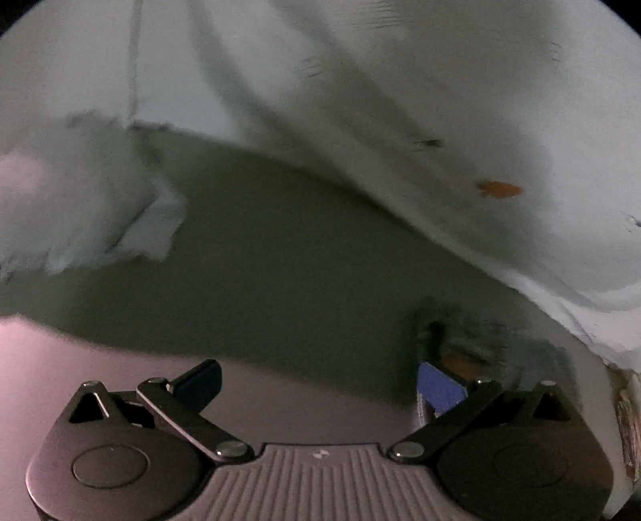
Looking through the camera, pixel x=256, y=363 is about 0.244 meters away.
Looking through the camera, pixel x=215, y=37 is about 0.357 meters away.
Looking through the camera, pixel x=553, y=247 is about 0.414 meters away.
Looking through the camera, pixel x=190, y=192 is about 0.357 meters away.
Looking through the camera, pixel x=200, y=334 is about 0.242 meters away.
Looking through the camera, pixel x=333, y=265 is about 0.360 meters away.
